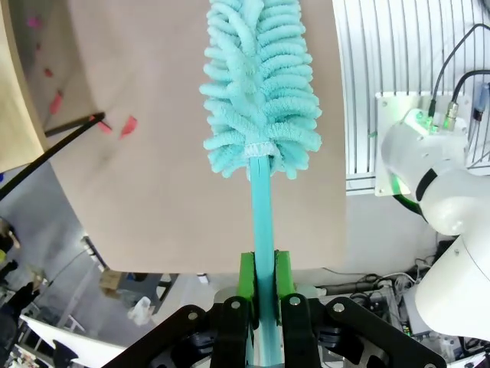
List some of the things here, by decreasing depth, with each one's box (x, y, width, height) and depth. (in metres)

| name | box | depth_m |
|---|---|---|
| brown cardboard box | [100, 270, 22, 29] | 2.028 |
| white plastic bag | [127, 297, 26, 29] | 1.549 |
| red paper scrap | [89, 116, 23, 17] | 0.445 |
| red paper scrap | [119, 116, 19, 24] | 0.438 |
| red paper scrap | [50, 90, 13, 25] | 0.434 |

